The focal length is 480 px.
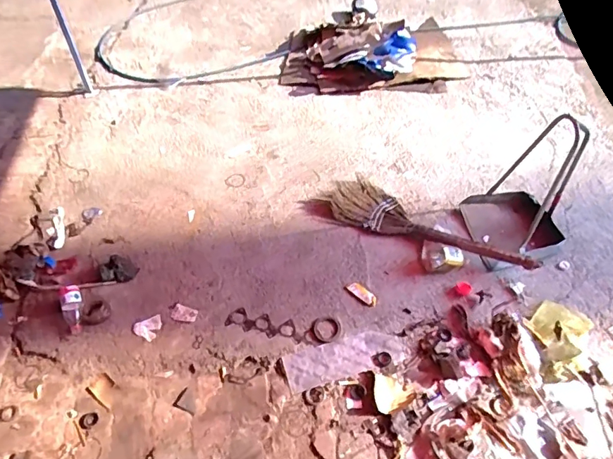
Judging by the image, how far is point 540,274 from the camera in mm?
1673

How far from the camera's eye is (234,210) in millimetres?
1892

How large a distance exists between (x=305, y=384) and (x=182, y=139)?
124.0 centimetres

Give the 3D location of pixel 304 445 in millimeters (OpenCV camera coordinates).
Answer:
(-7, 633, 1390)

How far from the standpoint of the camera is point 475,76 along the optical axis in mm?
2397

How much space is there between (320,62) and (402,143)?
0.652m

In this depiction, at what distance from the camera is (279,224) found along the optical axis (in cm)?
184.4

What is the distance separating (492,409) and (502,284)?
0.419m

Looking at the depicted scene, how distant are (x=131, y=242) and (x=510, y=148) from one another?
5.304 ft

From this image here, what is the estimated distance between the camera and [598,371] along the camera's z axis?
1476 mm

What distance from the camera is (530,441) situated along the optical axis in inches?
52.51

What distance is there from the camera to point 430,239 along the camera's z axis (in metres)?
1.765

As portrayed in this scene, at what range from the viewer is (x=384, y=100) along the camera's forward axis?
7.606 ft

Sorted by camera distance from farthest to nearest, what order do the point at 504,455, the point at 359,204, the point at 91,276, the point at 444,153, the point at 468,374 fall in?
the point at 444,153 → the point at 359,204 → the point at 91,276 → the point at 468,374 → the point at 504,455

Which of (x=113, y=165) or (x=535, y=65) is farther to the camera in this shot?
(x=535, y=65)

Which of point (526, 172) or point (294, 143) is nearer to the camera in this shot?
point (526, 172)

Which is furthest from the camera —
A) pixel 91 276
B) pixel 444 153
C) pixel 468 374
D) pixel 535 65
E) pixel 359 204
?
pixel 535 65

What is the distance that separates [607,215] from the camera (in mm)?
1860

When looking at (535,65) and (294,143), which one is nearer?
(294,143)

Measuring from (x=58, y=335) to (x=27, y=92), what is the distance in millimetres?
1405

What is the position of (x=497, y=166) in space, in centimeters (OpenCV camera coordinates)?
(80.3, -26.6, 200.3)

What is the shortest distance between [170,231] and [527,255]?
1314mm

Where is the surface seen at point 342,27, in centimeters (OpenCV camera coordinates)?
(18.2, -103.8, 243.7)
